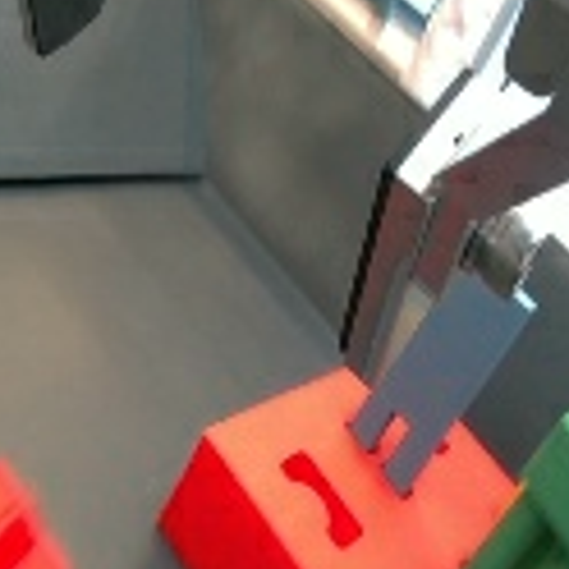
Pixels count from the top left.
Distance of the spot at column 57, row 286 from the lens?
Roughly 41.5 cm from the viewpoint.
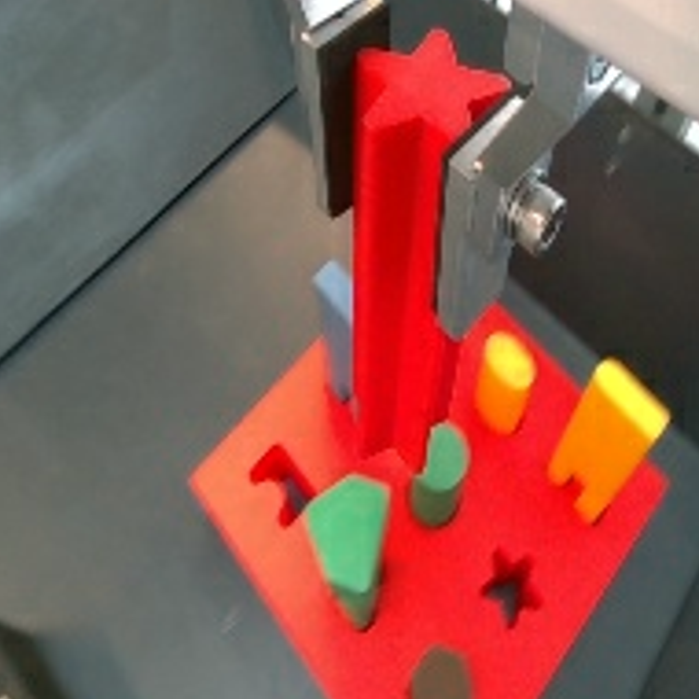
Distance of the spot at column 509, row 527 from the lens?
Roughly 37.1 cm from the viewpoint.
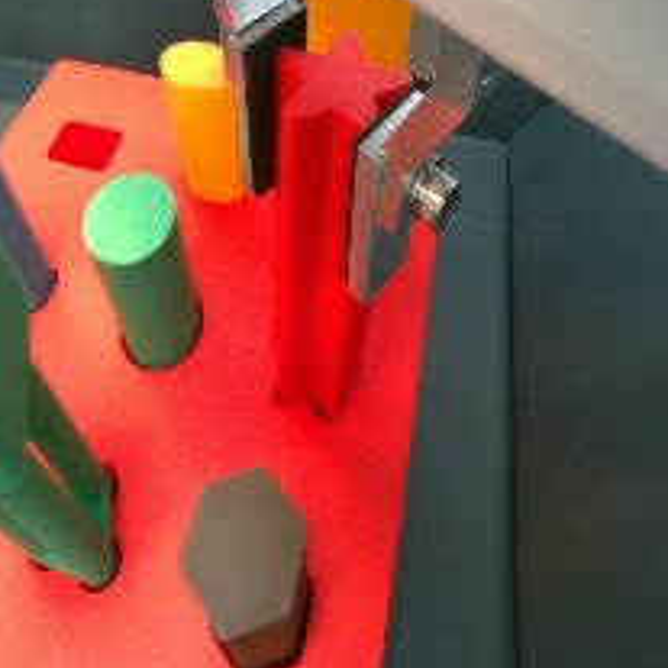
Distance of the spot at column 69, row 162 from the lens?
Roughly 25.1 cm from the viewpoint.
